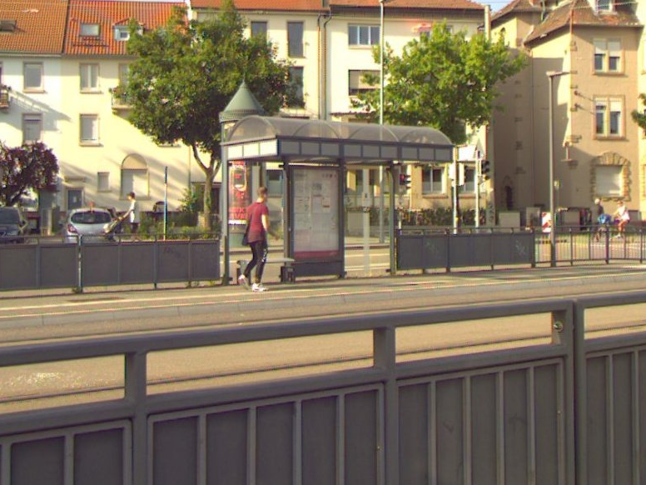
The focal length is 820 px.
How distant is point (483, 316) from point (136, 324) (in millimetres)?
4644

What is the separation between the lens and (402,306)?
12366 millimetres

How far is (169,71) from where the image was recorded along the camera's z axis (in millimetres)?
37186

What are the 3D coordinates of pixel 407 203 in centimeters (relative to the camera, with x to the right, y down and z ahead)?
(480, -219, 4883)

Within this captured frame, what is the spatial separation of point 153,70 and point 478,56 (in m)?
15.2

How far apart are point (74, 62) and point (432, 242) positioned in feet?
111

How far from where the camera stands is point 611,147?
53.9m

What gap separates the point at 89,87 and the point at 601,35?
106ft

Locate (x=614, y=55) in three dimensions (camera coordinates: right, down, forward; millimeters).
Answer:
(18298, -11464, 53974)

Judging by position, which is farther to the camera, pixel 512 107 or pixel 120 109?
pixel 512 107

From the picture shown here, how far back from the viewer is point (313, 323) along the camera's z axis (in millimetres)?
10611

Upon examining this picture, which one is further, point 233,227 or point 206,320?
point 233,227

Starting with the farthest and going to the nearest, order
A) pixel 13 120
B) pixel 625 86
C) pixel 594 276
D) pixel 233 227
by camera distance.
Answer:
pixel 625 86 → pixel 13 120 → pixel 594 276 → pixel 233 227

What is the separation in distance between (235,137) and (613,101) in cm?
4425

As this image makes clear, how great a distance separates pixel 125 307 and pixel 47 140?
3793 centimetres

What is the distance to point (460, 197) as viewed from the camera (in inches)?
1959

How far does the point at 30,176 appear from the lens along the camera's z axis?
3998 cm

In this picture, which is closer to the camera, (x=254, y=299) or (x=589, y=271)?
(x=254, y=299)

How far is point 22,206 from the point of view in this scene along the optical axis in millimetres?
41031

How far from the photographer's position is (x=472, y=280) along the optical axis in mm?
15369

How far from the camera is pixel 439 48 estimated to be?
39957mm

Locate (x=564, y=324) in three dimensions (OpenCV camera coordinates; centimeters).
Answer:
(295, 96, 1071)

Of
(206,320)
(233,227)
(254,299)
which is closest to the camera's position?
(206,320)
